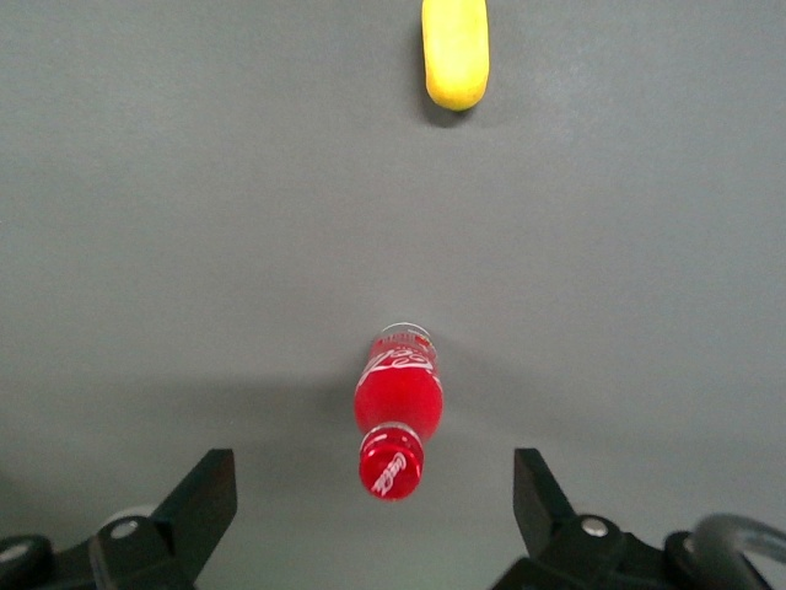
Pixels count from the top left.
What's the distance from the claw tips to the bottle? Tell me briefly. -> Right now, the bottle is 99 mm from the gripper tips.
